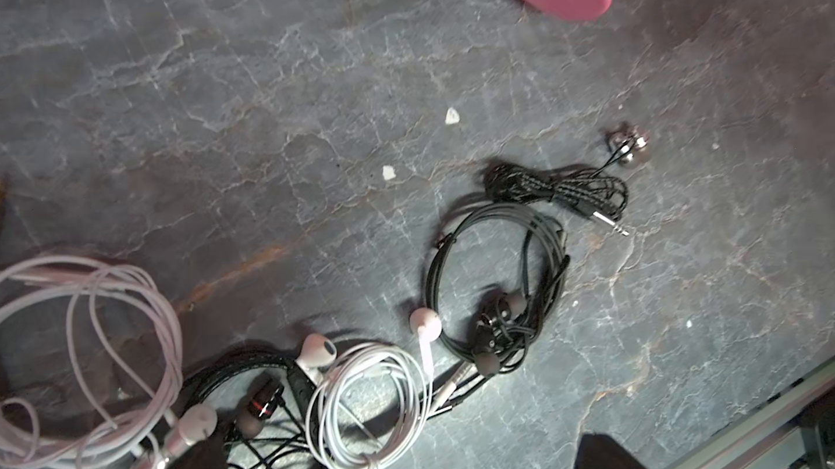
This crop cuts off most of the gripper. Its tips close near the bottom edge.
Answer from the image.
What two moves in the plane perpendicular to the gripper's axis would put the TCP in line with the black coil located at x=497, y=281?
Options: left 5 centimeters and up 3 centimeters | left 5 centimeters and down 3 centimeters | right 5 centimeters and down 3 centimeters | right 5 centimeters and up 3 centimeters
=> right 5 centimeters and down 3 centimeters
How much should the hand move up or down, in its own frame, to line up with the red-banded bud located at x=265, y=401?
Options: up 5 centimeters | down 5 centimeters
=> down 5 centimeters
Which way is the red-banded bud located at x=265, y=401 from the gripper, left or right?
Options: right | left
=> left
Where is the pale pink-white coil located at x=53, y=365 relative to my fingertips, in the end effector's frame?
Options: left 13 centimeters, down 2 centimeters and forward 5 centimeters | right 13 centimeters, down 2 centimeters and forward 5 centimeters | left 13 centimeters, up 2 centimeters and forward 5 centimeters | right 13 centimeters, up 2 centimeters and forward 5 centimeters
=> left 13 centimeters, down 2 centimeters and forward 5 centimeters
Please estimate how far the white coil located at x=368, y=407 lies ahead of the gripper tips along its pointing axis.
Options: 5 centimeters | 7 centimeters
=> 7 centimeters
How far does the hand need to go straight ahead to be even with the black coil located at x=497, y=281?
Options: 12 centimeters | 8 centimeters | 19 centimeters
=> 12 centimeters
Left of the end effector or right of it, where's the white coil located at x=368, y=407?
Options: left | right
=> left
